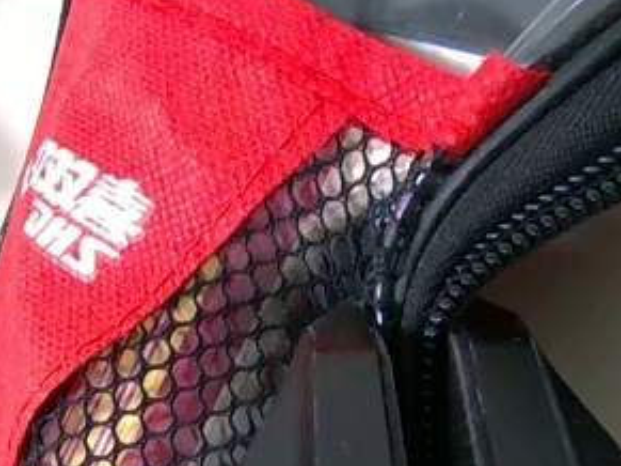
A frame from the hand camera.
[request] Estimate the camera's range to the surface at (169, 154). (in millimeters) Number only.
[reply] 110
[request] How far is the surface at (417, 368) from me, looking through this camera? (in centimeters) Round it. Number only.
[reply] 8
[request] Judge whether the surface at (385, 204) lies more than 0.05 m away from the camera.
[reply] yep
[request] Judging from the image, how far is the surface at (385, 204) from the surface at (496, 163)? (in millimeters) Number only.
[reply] 17
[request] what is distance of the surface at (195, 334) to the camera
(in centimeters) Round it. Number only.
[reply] 10
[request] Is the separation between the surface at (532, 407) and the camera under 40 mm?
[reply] nope
